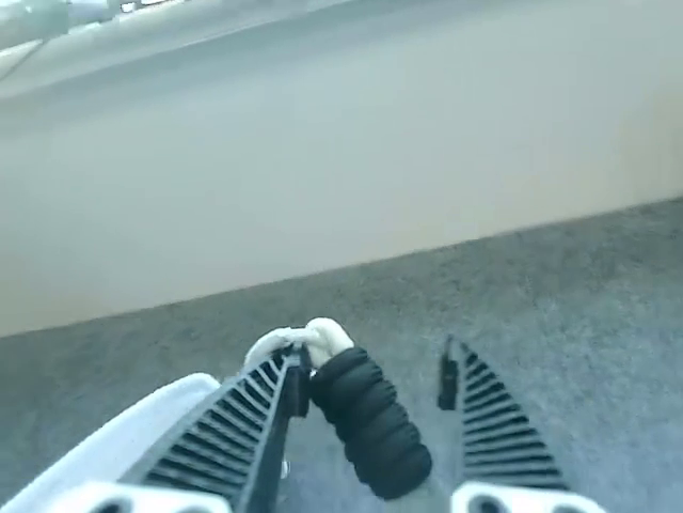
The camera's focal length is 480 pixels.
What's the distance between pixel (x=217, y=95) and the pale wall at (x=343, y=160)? 122 millimeters.
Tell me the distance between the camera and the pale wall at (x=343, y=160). 448 millimeters.
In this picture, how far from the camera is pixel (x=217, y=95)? 412 millimeters.
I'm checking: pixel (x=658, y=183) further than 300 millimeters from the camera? Yes.
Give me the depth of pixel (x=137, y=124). 424 millimeters.
